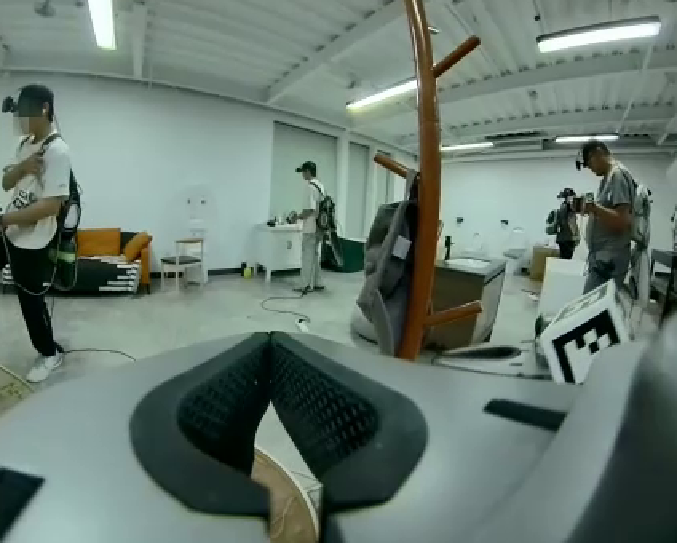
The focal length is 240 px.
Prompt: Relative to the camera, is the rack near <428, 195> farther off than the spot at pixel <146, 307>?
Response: no

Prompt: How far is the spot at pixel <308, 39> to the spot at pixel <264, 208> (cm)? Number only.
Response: 297.7

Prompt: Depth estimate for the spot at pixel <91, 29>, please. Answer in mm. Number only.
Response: 966

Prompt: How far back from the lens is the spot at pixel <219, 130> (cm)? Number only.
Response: 337.1

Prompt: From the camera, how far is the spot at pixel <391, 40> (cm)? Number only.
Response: 229.7

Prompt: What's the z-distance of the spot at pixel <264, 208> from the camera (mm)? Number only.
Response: 4316

